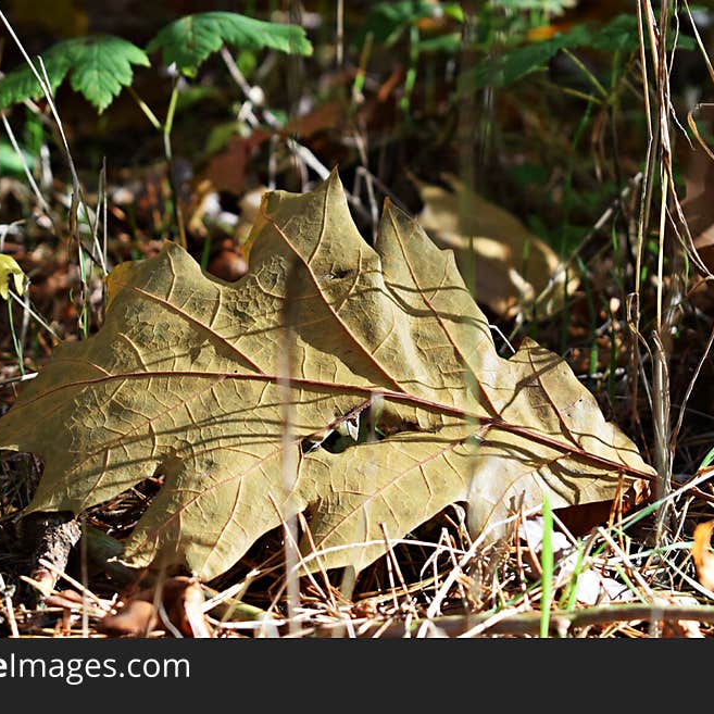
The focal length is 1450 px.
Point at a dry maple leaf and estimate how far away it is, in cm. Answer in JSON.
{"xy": [345, 363], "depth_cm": 36.2}
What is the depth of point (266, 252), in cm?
36.7
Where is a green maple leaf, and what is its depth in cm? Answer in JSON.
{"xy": [223, 32], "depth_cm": 45.2}
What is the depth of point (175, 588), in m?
0.334
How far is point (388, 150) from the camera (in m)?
0.567
